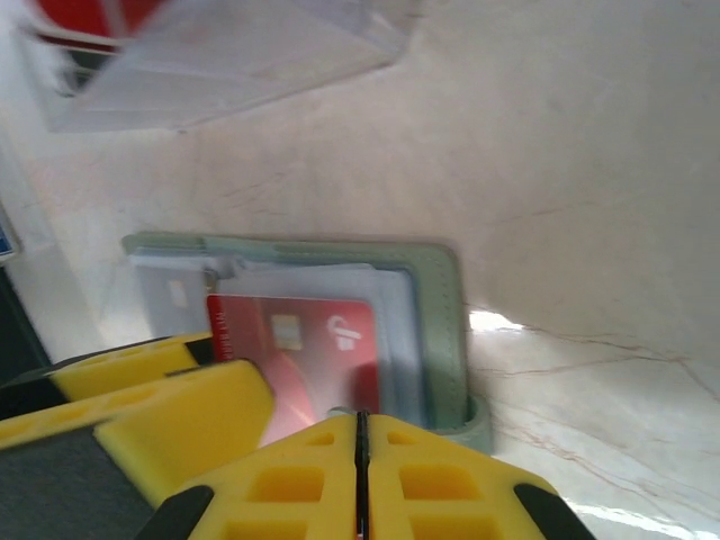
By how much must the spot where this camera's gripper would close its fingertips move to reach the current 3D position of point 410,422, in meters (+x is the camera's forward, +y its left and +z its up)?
(0.032, -0.014, -0.008)

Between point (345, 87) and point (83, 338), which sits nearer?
point (345, 87)

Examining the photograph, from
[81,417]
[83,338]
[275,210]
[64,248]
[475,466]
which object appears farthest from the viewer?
[83,338]

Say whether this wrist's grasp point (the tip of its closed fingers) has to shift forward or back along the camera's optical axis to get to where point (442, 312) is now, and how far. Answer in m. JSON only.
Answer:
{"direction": "forward", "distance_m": 0.022}

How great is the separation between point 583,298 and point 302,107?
0.084 metres

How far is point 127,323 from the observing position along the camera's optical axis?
0.242 m

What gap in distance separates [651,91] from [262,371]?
127mm

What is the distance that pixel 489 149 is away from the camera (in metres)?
0.093

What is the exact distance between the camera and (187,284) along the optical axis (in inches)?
7.38

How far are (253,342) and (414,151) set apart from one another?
82 millimetres

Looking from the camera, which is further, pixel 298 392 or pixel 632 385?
pixel 298 392

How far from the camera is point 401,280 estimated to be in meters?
0.115

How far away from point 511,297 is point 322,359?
6.0 centimetres

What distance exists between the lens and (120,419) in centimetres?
8.5

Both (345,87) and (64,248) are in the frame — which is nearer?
(345,87)

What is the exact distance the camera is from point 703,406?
0.087 m

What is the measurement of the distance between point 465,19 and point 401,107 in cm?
2.2

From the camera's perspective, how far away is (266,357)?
0.480 feet

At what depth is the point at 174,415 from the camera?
0.093 metres

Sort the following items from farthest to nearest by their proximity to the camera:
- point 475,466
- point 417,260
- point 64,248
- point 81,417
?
point 64,248, point 417,260, point 81,417, point 475,466

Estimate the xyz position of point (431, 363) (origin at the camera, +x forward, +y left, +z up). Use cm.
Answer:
(11.9, -2.1, -2.5)

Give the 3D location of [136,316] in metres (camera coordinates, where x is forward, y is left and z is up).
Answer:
(0.232, 0.115, -0.024)

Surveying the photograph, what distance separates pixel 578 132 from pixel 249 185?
0.097 metres

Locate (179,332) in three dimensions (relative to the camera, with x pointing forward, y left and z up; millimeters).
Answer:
(208, 83, -29)

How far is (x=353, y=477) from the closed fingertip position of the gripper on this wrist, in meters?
0.028

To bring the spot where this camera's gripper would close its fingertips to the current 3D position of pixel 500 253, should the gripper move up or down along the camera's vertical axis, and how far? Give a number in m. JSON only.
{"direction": "up", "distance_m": 0.039}

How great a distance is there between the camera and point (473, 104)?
0.092 m
